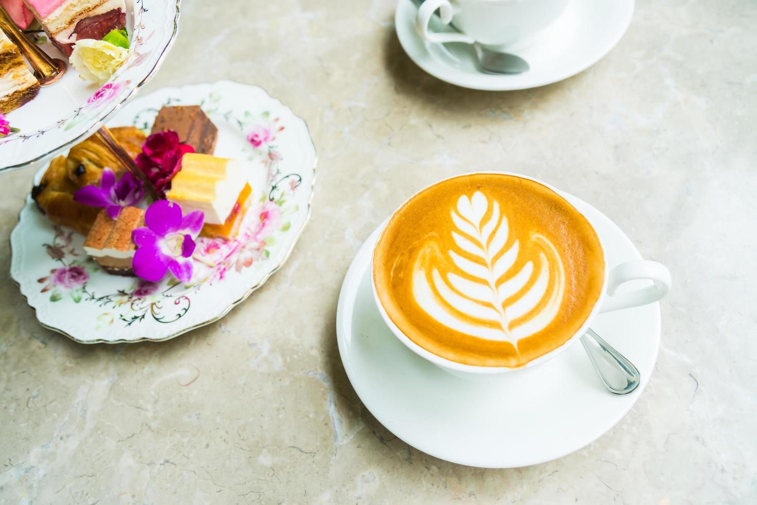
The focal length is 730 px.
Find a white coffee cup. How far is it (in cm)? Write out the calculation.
Pixel: (598, 308)
Edges: (405, 344), (668, 272)
Apparent span = √((668 − 405)² + (344 − 272)²) = 273 px
Actual span ≈ 11.2 cm
Depth = focal length × actual span / apparent span = 730 × 11.2 / 273 = 29.9 cm
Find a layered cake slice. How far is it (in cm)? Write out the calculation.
Pixel: (212, 191)
Edges: (182, 158), (240, 222)
Apparent span = √((240 − 182)² + (222 − 158)²) = 86 px
Actual span ≈ 4.7 cm
Depth = focal length × actual span / apparent span = 730 × 4.7 / 86 = 39.9 cm
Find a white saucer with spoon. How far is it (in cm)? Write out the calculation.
Pixel: (494, 406)
Edges: (350, 382), (648, 377)
Apparent span = √((648 − 350)² + (382 − 377)²) = 298 px
Actual span ≈ 13.0 cm
Depth = focal length × actual span / apparent span = 730 × 13.0 / 298 = 31.8 cm
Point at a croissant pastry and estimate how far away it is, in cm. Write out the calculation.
Pixel: (82, 177)
Edges: (47, 214), (132, 127)
Apparent span = √((132 − 47)² + (214 − 127)²) = 122 px
Actual span ≈ 7.1 cm
Depth = focal length × actual span / apparent span = 730 × 7.1 / 122 = 42.5 cm
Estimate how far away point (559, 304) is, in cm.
30.7
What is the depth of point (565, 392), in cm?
31.9
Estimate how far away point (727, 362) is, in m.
0.355
